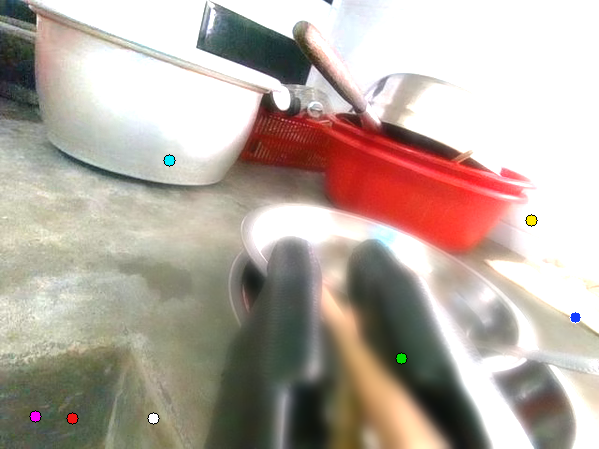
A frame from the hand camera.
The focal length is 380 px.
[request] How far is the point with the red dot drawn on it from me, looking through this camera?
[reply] 6.3 inches
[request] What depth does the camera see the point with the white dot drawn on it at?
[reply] 5.5 inches
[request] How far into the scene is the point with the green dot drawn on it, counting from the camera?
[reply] 2.4 inches
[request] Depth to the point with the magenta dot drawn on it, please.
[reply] 5.8 inches
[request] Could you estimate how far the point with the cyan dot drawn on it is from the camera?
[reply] 12.8 inches
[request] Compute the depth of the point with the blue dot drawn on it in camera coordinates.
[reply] 15.3 inches
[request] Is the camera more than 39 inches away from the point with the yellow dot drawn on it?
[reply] No
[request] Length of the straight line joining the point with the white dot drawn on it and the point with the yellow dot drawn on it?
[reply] 22.9 inches
